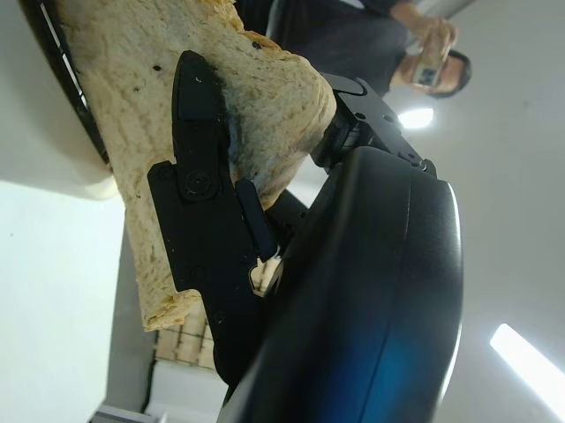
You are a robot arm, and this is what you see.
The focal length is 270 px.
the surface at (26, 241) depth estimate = 12.0 in
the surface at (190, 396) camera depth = 150.3 in
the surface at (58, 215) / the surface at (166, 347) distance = 165.9 in
